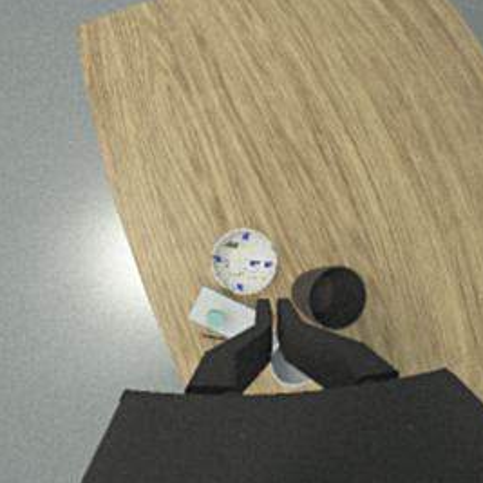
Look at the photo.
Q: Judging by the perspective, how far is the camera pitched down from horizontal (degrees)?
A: 83
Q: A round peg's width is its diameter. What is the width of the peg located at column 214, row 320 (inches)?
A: 1
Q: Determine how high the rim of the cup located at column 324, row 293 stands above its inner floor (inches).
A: 4
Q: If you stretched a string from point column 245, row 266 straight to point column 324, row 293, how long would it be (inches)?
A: 6
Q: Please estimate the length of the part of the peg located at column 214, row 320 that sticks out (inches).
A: 1
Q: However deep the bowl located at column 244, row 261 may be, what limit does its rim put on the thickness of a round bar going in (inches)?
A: 4
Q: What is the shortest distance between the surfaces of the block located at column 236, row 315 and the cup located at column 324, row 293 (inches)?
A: 2
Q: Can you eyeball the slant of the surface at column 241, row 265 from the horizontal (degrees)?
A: 2
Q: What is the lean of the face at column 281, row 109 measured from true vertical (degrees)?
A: 90
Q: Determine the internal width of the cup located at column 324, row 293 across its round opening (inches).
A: 3
